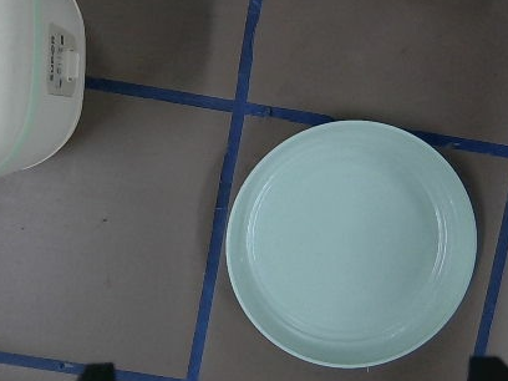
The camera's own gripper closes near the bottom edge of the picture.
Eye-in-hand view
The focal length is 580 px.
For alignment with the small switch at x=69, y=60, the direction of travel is left.
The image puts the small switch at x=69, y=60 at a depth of 0.387m.
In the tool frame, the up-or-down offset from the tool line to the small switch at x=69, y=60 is 0.106m up.
